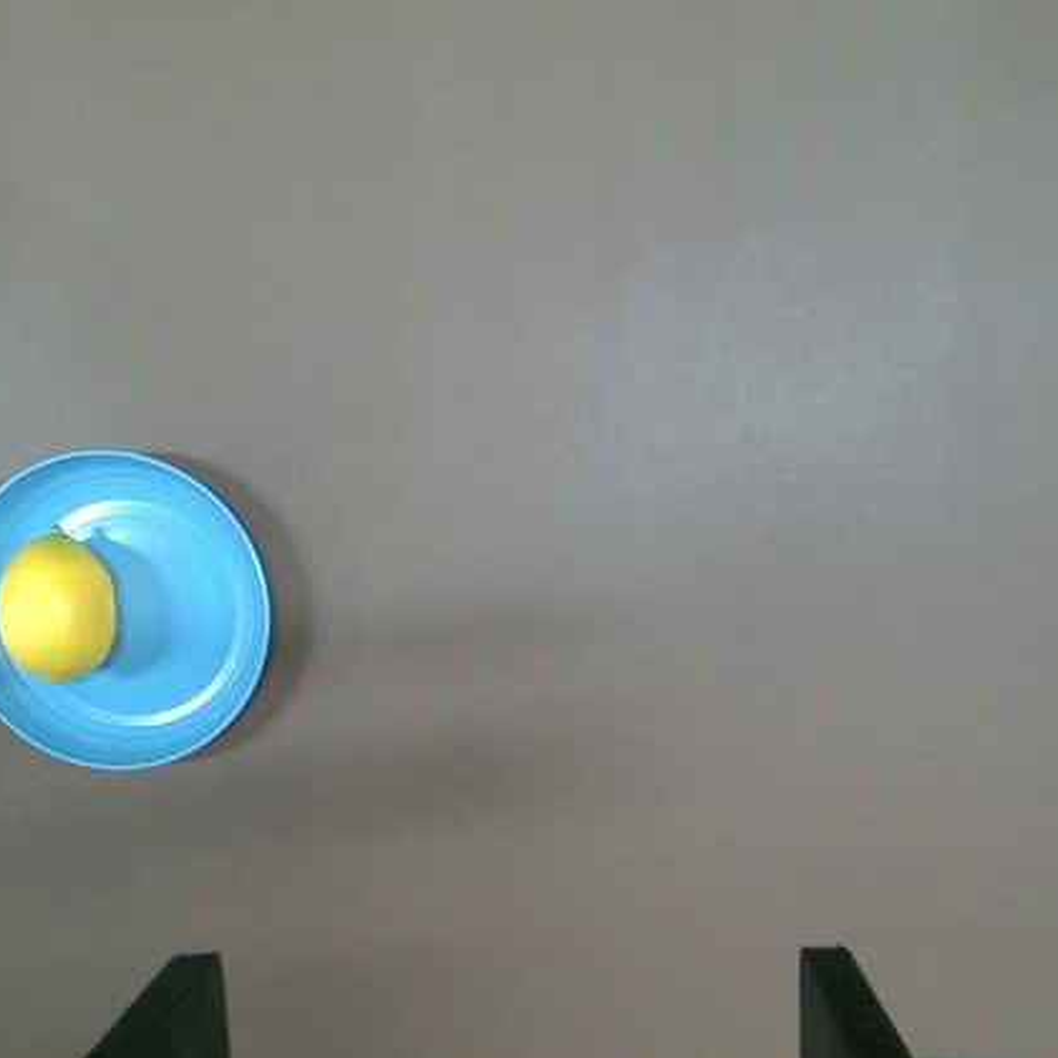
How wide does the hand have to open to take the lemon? about 0.074 metres
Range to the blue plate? about 0.616 metres
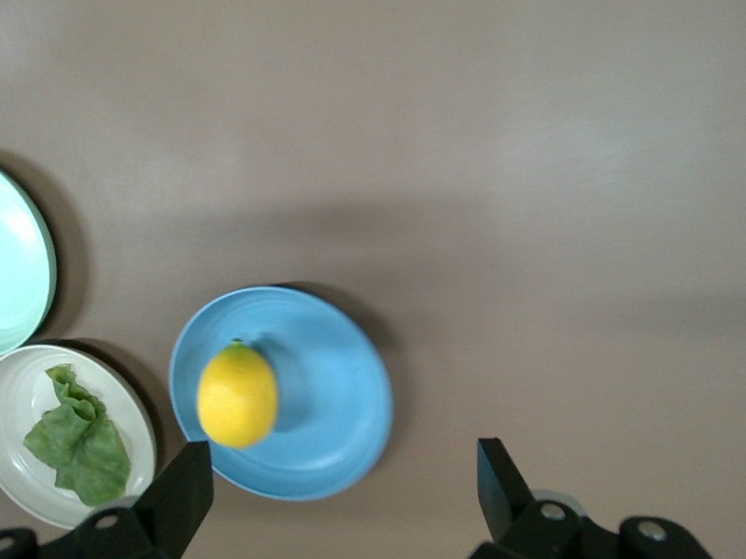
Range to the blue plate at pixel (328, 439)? about 0.401 metres
